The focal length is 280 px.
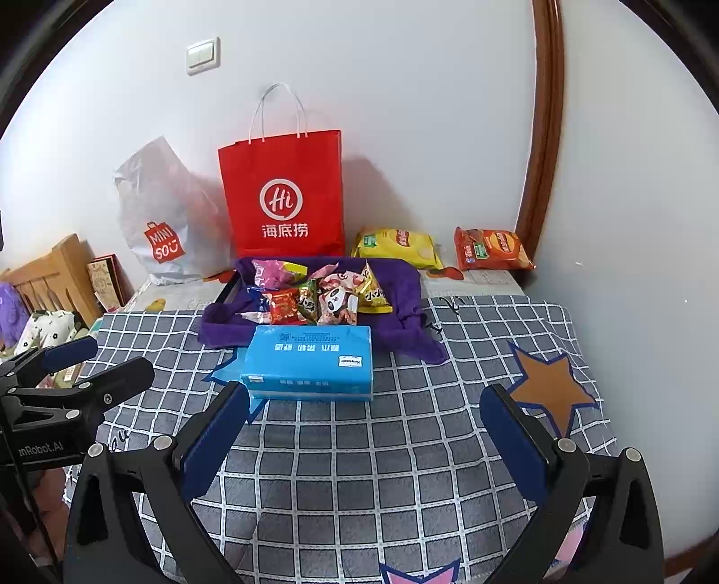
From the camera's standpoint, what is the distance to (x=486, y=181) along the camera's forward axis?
0.582 meters

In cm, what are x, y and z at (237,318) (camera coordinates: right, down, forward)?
(-21.7, 2.2, 44.0)

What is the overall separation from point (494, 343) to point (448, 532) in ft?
0.959

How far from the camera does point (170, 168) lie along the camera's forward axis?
0.379 meters

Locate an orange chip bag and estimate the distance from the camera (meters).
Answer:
[492, 249], 0.578 meters

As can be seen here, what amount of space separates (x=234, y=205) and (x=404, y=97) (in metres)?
0.420

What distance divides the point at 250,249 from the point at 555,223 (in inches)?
27.72

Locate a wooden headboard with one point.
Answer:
[50,279]

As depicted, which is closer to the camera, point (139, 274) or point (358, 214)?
point (358, 214)

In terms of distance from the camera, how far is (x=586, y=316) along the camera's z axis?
1.446ft

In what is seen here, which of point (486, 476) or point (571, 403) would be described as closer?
point (486, 476)

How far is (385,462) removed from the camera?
265 mm

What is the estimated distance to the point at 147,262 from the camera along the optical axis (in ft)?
1.572

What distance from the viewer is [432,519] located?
8.47 inches

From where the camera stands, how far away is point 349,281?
1.503ft

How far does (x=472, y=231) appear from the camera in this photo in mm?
608

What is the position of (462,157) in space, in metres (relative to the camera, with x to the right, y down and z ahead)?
(0.226, -0.343, 0.548)

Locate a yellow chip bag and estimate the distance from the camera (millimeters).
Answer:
(398, 247), 565 millimeters

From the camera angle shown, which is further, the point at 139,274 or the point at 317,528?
the point at 139,274

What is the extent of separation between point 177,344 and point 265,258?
9.71 inches
